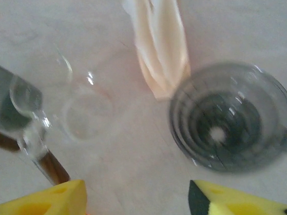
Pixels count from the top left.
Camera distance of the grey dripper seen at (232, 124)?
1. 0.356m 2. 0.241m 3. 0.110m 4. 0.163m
2. 0.241m
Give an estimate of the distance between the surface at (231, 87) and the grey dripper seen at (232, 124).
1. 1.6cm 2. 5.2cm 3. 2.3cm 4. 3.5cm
2. 5.2cm
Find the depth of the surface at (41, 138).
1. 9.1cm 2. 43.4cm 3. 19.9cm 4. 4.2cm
3. 19.9cm
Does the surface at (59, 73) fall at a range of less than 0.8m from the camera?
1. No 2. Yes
2. Yes
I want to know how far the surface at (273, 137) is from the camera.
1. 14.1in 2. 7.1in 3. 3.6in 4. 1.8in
2. 7.1in
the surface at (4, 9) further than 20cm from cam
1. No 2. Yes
2. Yes
